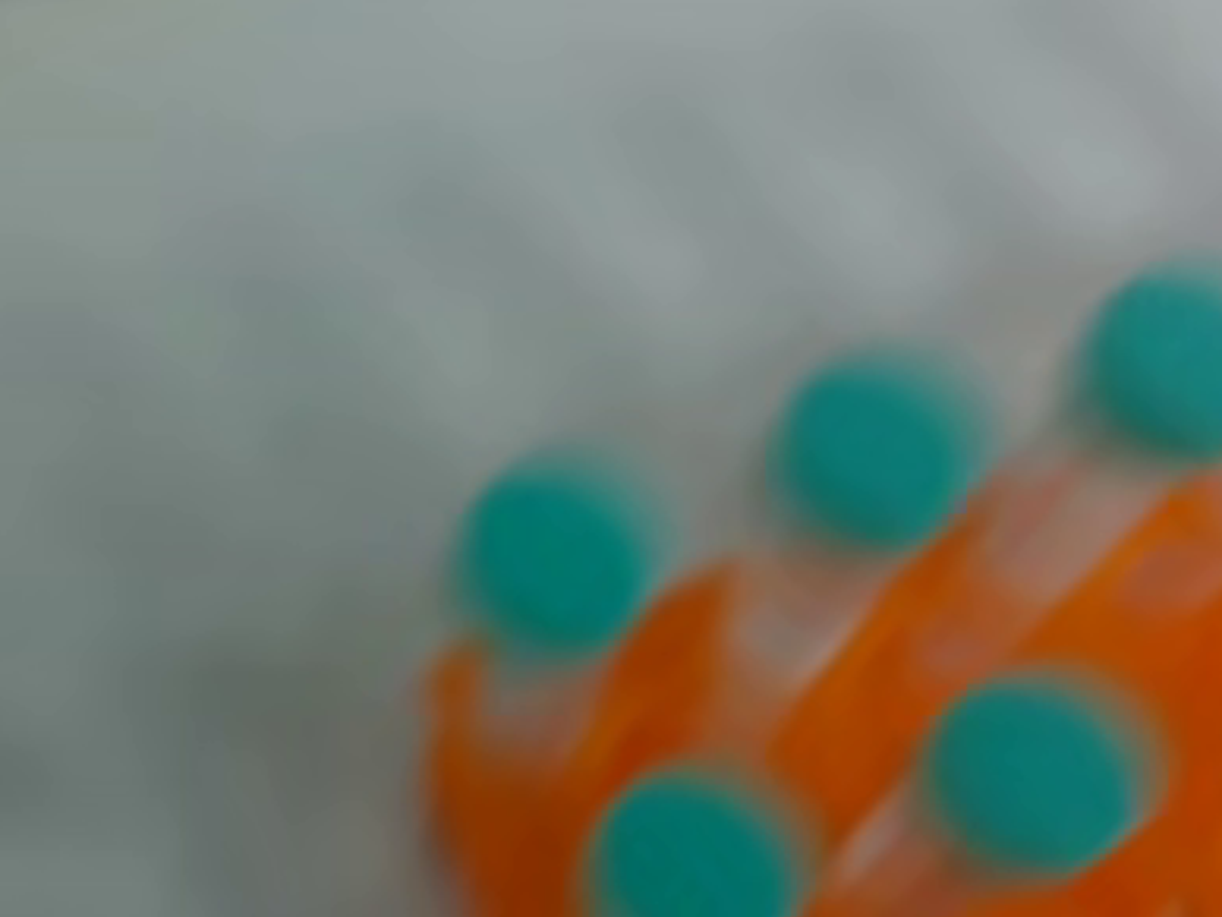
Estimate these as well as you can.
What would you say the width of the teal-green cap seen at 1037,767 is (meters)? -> The teal-green cap seen at 1037,767: about 0.02 meters.
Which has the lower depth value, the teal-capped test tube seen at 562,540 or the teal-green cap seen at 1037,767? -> The teal-green cap.
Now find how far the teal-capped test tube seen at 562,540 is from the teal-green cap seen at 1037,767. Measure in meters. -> Estimated: 0.06 meters.
